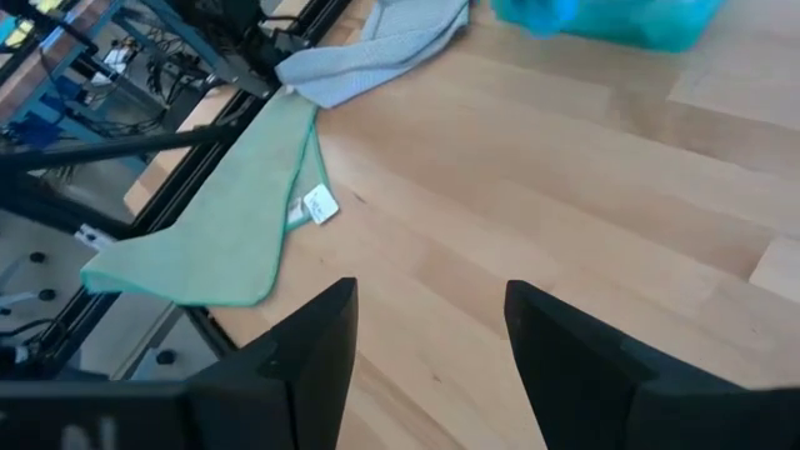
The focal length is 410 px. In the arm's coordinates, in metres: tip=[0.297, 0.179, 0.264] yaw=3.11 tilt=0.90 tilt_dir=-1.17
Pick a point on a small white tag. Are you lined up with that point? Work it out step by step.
Small white tag: at (320, 204)
Spot straight below the gripper: (568, 374)
Gap right in the image ≈ -0.267 m
Gap up in the image ≈ 0.216 m
Image right, in the arm's axes = (cos(yaw), sin(yaw)) = (cos(3.11), sin(3.11)) = (-1.000, 0.032)
Image up, in the arm's axes = (-sin(yaw), cos(yaw)) = (-0.032, -1.000)
Move = gap right * image right + gap up * image up = -0.267 * (-1.000, 0.032) + 0.216 * (-0.032, -1.000) = (0.260, -0.225) m
New position = tip + move = (0.297, 0.179) + (0.260, -0.225) = (0.557, -0.046) m
Distance to move = sqrt(0.260^2 + (-0.225)^2) = 0.344 m
Lined up (within 0.02 m)? 0.344 >= 0.02, so no
